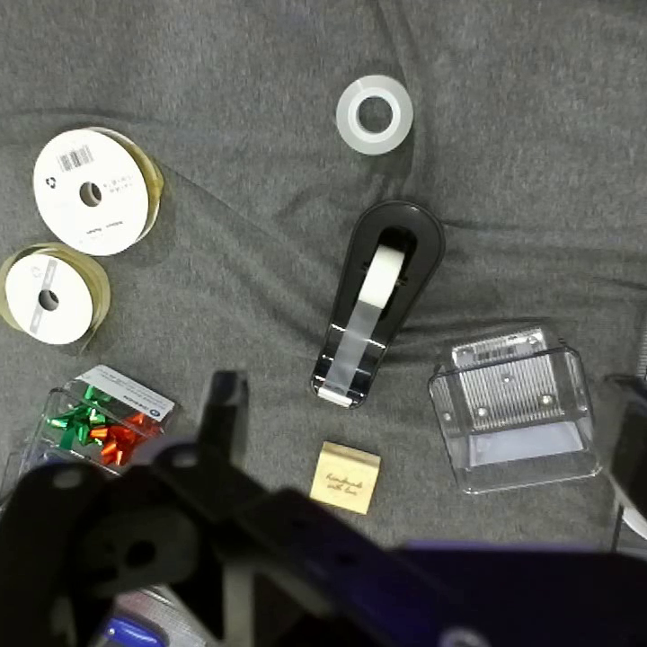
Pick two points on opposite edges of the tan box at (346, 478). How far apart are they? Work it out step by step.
Physical size ≈ 5.4 cm
Edge pixels: (315, 470), (375, 486)
Size in the image = √((375 - 315)² + (486 - 470)²) = 62 px
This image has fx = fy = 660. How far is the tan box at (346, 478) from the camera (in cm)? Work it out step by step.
Distance = focal length · physical size / size in the image = 660 · 5.4 / 62 = 57.5 cm
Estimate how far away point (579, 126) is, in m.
0.455
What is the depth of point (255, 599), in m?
0.098
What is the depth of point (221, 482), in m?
0.108
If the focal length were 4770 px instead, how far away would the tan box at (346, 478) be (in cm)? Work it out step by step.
Distance = focal length · physical size / size in the image = 4770 · 5.4 / 62 = 415.5 cm
